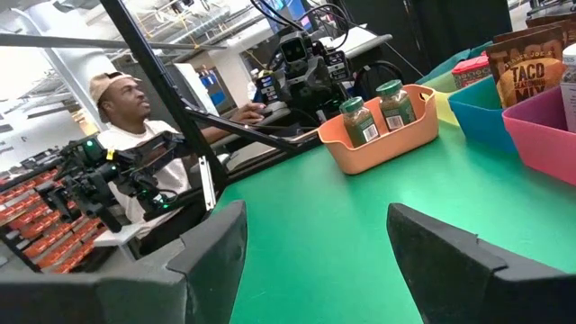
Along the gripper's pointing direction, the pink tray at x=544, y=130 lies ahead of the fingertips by 18 centimetres.
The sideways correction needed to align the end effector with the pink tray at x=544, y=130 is 23 centimetres right.
